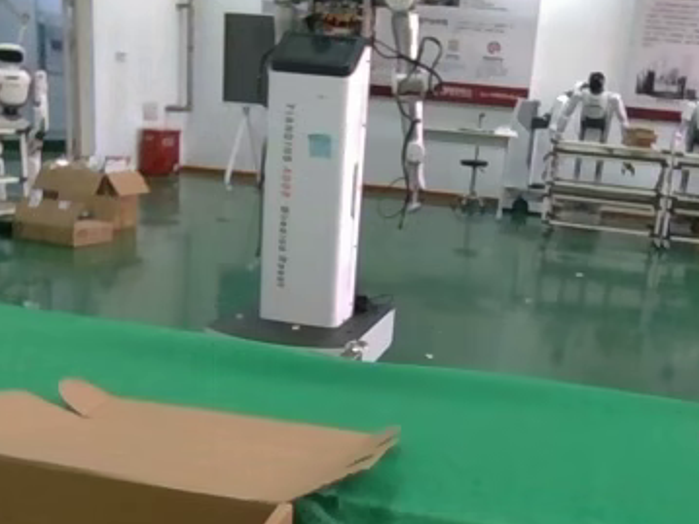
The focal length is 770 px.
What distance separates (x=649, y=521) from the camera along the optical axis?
52.6 centimetres

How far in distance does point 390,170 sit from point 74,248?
105.50 inches

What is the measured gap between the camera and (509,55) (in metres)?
6.443

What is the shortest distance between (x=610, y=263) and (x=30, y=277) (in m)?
3.592

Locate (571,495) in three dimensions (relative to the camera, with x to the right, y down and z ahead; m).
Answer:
(0.170, 0.179, 0.559)

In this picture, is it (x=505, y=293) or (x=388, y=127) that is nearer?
(x=505, y=293)

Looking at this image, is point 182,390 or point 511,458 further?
point 182,390

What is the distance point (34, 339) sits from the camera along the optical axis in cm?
85.8

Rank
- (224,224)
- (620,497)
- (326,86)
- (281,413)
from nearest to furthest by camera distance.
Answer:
(620,497) < (281,413) < (326,86) < (224,224)

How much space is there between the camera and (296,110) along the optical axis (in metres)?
2.594

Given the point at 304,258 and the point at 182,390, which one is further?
the point at 304,258

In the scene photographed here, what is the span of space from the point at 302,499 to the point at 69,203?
4927 millimetres

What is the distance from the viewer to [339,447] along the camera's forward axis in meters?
0.605

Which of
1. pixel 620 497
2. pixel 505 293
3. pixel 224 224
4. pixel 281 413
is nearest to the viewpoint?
pixel 620 497

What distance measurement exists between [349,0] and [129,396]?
2204 millimetres

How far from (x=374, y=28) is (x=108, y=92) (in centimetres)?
453.7

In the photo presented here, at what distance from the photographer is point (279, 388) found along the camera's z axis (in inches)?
29.90

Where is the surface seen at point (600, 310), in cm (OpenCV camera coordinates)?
(137.9, 26.4, 406.8)

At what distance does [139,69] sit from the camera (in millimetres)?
6987

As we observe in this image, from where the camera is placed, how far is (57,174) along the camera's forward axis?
515.0 cm

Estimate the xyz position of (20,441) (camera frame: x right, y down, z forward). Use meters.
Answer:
(-0.228, 0.125, 0.548)

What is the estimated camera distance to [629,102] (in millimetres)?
6253

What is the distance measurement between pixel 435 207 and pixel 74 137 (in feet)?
9.887
